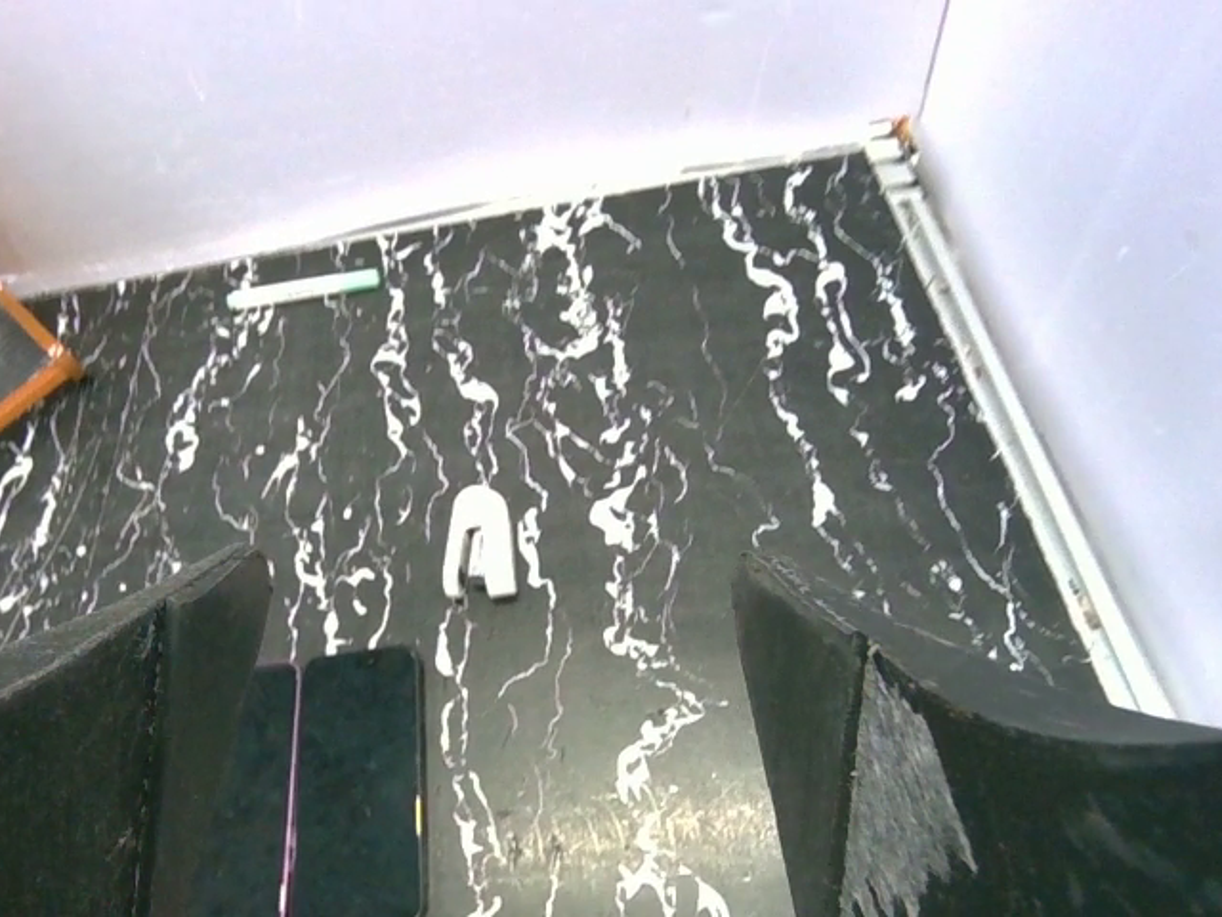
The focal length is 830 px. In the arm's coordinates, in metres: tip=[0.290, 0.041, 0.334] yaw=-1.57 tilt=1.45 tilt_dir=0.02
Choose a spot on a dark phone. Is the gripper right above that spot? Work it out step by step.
Dark phone: pixel (361, 740)
Where the gripper would land: (632, 844)
Gap right in the picture ~ -0.144 m
Gap up in the picture ~ 0.058 m
Picture right, in the arm's axes = (cos(yaw), sin(yaw)) = (cos(-1.57), sin(-1.57)) = (0.001, -1.000)
Picture up, in the arm's axes = (-sin(yaw), cos(yaw)) = (1.000, 0.001)
Move = gap right * picture right + gap up * picture up = -0.144 * (0.001, -1.000) + 0.058 * (1.000, 0.001) = (0.058, 0.144) m
New position = tip + move = (0.290, 0.041) + (0.058, 0.144) = (0.348, 0.185) m
Distance to move = sqrt(0.058**2 + 0.144**2) = 0.155 m
Lined up (within 0.02 m)? 0.155 >= 0.02, so no
